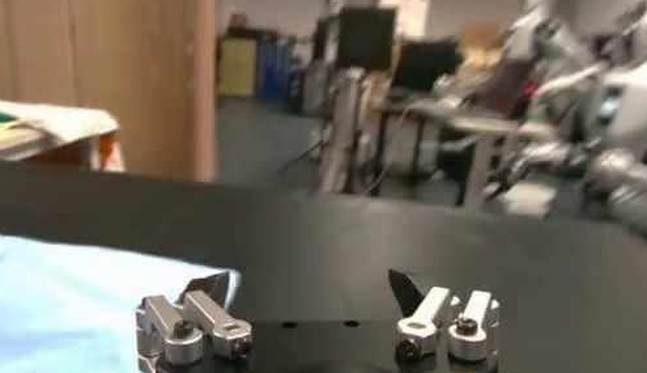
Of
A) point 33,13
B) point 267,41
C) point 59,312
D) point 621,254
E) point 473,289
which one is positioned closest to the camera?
point 59,312

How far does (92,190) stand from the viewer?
0.63m

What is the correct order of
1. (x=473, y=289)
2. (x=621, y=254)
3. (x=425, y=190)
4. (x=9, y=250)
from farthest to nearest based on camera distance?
(x=425, y=190) → (x=621, y=254) → (x=473, y=289) → (x=9, y=250)

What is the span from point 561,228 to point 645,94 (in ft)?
4.20

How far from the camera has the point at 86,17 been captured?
1.70 meters

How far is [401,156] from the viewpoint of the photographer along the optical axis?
13.783 feet

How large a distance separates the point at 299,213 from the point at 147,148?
1613 millimetres

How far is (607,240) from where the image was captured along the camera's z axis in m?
0.63

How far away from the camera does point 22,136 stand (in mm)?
935

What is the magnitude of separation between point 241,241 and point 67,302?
22.0cm

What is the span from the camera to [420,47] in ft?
11.60

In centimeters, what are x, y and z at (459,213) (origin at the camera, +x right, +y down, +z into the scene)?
(20.6, 4.2, 67.6)

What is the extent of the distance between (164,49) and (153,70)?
0.347 ft

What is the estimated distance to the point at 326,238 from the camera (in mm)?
551

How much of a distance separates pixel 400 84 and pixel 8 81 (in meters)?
2.55

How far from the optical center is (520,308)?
17.41 inches

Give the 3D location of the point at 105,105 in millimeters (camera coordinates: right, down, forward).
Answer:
(-979, -362, 1842)

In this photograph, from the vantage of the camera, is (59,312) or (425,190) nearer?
(59,312)

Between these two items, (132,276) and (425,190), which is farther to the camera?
(425,190)

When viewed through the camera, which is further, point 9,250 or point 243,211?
point 243,211

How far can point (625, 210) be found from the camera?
1.73 metres

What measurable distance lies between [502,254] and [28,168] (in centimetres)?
75.0

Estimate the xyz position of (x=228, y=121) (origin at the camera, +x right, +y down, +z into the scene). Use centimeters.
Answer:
(-124.4, -84.6, 547.9)
